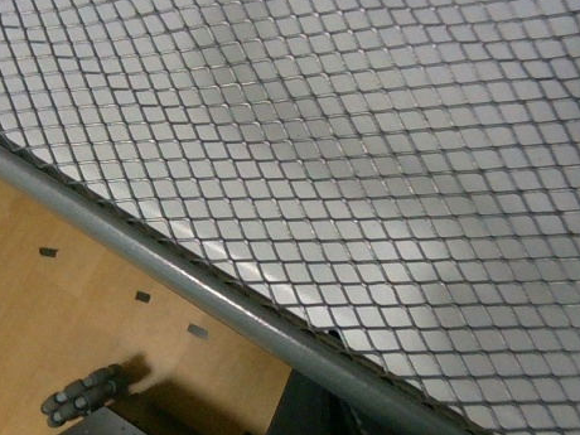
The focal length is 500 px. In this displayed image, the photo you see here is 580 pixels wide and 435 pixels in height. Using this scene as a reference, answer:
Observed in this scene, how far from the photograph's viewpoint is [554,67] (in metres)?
0.093

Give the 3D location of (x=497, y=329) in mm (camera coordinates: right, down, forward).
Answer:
(33, 18, 82)

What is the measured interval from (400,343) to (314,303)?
1.5cm

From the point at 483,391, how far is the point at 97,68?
90 millimetres

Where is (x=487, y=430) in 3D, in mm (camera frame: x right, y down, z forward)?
(29, 32, 75)

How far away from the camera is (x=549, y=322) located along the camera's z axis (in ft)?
0.272

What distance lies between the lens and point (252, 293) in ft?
0.257

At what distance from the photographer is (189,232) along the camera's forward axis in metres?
0.083

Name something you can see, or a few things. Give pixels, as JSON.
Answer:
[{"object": "mesh tier", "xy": [336, 111]}]

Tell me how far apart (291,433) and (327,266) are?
1.07 inches

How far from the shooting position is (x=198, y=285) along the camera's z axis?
7.6 cm

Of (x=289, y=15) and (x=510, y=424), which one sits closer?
(x=510, y=424)

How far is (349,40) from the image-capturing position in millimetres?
98

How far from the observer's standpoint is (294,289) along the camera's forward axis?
0.274 ft

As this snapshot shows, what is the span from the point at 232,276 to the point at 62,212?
0.095ft

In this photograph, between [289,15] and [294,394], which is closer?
[294,394]

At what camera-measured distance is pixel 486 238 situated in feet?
0.284
